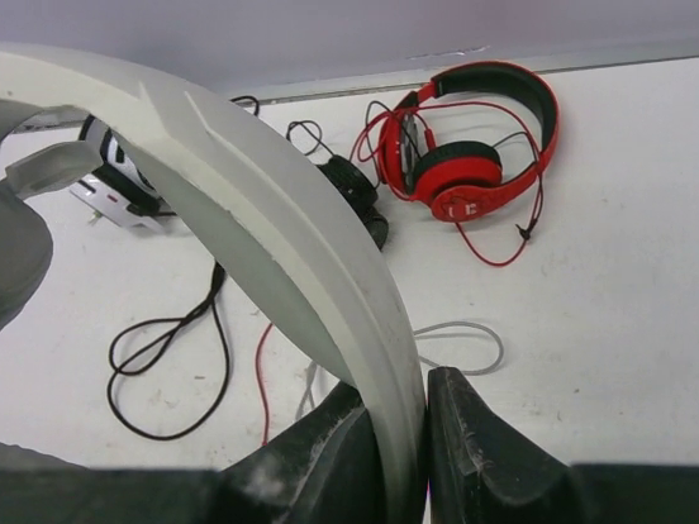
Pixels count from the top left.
Q: What does the red headphones measure across?
A: 19.9 cm
